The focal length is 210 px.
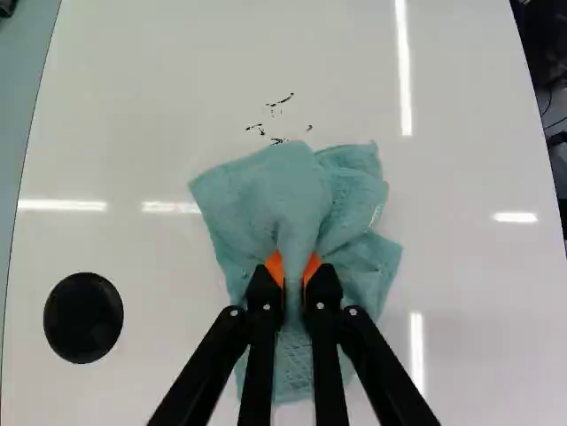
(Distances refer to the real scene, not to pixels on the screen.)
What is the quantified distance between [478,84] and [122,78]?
1.367 feet

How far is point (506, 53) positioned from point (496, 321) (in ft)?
1.018

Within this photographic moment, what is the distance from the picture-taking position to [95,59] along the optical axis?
24.8cm

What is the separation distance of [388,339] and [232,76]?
327mm

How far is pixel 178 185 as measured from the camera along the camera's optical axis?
226 mm

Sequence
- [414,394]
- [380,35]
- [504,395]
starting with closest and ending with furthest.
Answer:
[414,394] → [504,395] → [380,35]

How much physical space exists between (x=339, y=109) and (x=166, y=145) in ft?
0.646

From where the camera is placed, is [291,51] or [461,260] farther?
[291,51]

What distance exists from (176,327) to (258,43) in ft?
1.075

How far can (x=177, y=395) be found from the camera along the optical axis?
8.3cm

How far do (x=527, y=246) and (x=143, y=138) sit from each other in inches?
16.84

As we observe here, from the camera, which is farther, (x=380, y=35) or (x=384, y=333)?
(x=380, y=35)

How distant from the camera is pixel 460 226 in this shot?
216mm

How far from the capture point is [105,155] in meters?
0.232

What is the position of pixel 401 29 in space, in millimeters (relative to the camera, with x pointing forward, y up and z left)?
(246, 230, -132)

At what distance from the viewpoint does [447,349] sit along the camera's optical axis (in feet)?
0.659

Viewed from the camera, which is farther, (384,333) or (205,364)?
(384,333)

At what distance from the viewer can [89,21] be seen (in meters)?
0.256

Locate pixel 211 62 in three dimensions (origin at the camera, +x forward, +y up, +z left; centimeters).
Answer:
(24.4, 18.7, 9.4)

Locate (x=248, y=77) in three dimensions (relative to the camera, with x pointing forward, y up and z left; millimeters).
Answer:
(241, 166, 49)

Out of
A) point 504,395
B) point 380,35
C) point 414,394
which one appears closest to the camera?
point 414,394

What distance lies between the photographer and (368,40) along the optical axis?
0.245 m

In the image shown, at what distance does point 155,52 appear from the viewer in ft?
0.812
